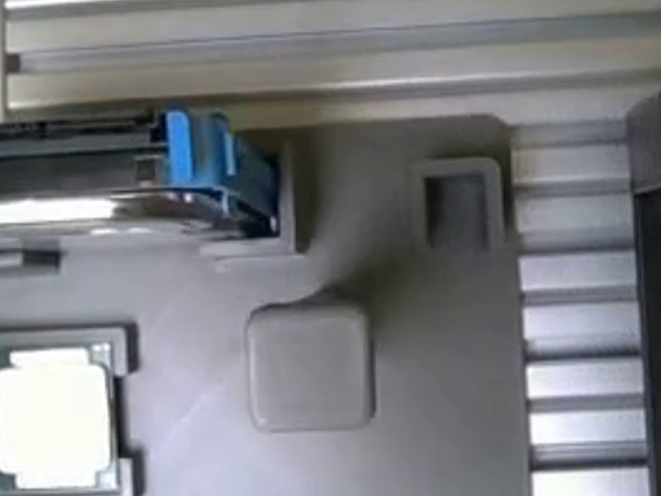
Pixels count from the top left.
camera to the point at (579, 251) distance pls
37 cm

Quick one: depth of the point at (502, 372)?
36 cm

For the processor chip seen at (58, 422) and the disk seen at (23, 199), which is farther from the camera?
the processor chip

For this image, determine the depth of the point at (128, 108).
38 cm

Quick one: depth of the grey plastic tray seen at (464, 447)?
36 cm

